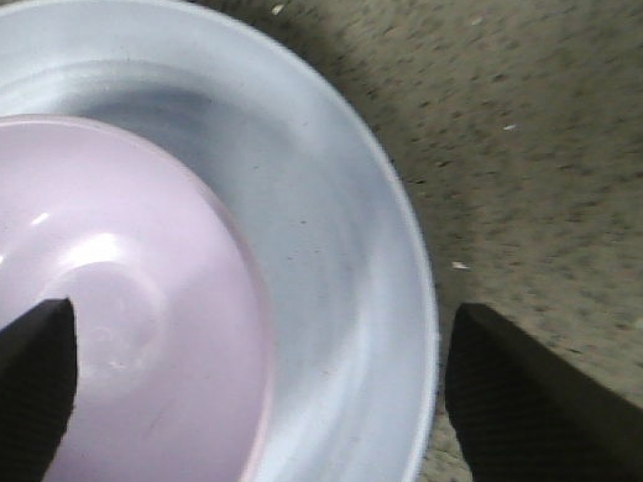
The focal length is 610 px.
- Work out how far the gripper fingertips are from the bowl at x=11, y=213.
Options: 19.6 centimetres | 13.3 centimetres
- 13.3 centimetres
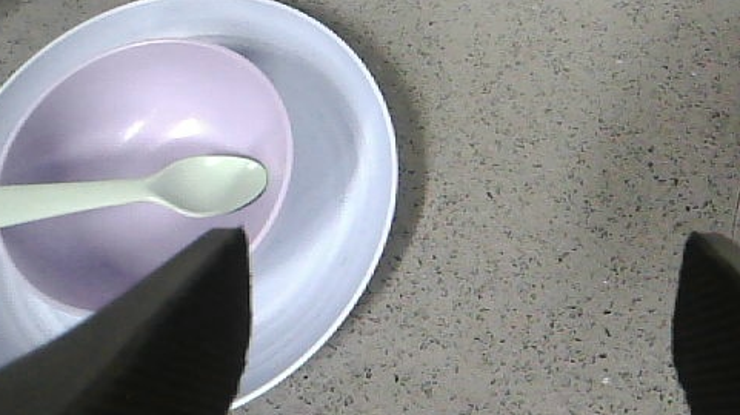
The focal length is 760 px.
- Work out how far the gripper fingertips are from the bowl at x=154, y=103.
Options: 63.9 centimetres | 34.3 centimetres | 119.2 centimetres
- 34.3 centimetres
